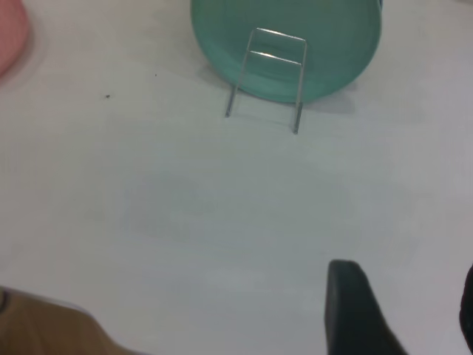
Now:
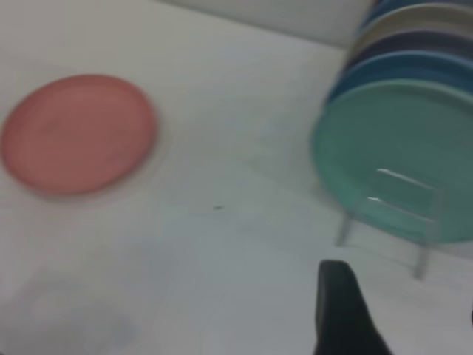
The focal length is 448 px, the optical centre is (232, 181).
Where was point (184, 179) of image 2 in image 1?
[68, 74]
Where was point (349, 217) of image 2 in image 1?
[234, 91]
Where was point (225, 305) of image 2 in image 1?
[128, 177]
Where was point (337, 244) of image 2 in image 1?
[224, 116]
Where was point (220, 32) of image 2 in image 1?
out of view
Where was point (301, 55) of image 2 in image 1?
out of view
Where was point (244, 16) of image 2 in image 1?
out of view
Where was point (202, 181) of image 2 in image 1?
[88, 74]
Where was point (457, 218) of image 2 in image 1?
[322, 74]
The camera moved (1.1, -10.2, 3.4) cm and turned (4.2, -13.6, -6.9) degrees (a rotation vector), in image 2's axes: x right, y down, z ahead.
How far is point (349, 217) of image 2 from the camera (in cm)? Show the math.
Match in image 1: (234, 91)
Lens distortion: small
With the camera's turn undone = (234, 91) rotated by (-4.2, 13.6, 6.9) degrees = (351, 130)
Parallax in y = 130 - 217 = -87 px
Pixels from centre = 130 - 181 = -51 px
Depth = (focal length * move down - pixels from centre * move ahead) / parallax = (448 * (-10.2) - (-51) * 3.4) / (-87) = (-4569.6 - (-173.4)) / (-87) = -4396.2 / (-87) = 50.5 cm
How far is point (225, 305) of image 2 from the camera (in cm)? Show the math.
Match in image 1: (128, 177)
Lens distortion: small
With the camera's turn undone = (128, 177) rotated by (-4.2, 13.6, 6.9) degrees = (235, 204)
Parallax in y = 204 - 305 = -101 px
Pixels from centre = 204 - 181 = 23 px
Depth = (focal length * move down - pixels from centre * move ahead) / parallax = (448 * (-10.2) - 23 * 3.4) / (-101) = (-4569.6 - 78.2) / (-101) = -4647.8 / (-101) = 46.0 cm
